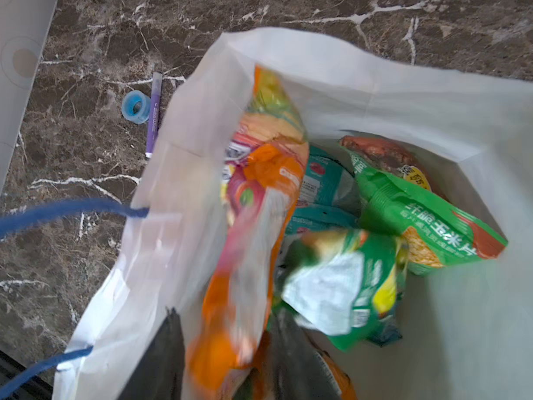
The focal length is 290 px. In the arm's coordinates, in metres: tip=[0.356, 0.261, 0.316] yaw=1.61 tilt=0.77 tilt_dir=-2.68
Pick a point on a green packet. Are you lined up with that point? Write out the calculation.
Green packet: at (422, 219)
Spot straight below the gripper: (313, 254)
Offset right in the image ≈ 0.089 m
Offset up in the image ≈ 0.035 m
Image right, in the arm's axes = (cos(yaw), sin(yaw)) = (cos(1.61), sin(1.61)) = (-0.039, 0.999)
Image up, in the arm's axes = (-sin(yaw), cos(yaw)) = (-0.999, -0.039)
Move = offset right × image right + offset up × image up = 0.089 × (-0.039, 0.999) + 0.035 × (-0.999, -0.039) = (-0.038, 0.088) m
New position = tip + move = (0.356, 0.261) + (-0.038, 0.088) = (0.318, 0.349) m
Distance to move = √((-0.038)² + 0.088²) = 0.096 m
Lined up (within 0.02 m)? 0.096 ≥ 0.02, so no
